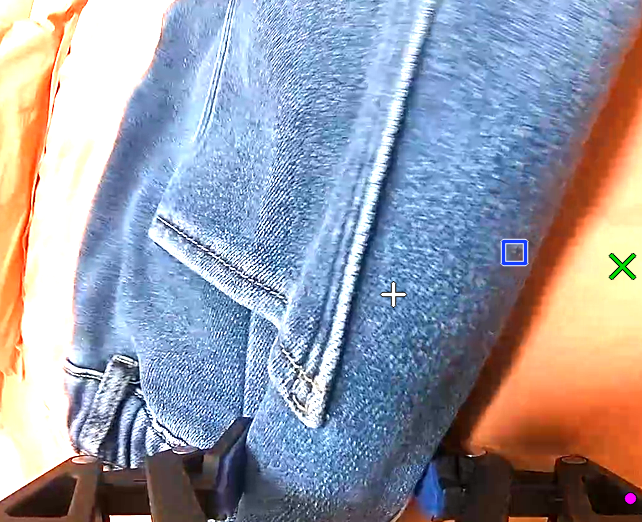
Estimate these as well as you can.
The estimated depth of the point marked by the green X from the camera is 86 mm.
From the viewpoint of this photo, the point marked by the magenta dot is 64 mm away.
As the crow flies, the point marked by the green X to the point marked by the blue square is 27 mm.
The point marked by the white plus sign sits 97 mm from the camera.
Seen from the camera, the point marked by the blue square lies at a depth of 91 mm.
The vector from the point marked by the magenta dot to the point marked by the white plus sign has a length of 65 mm.
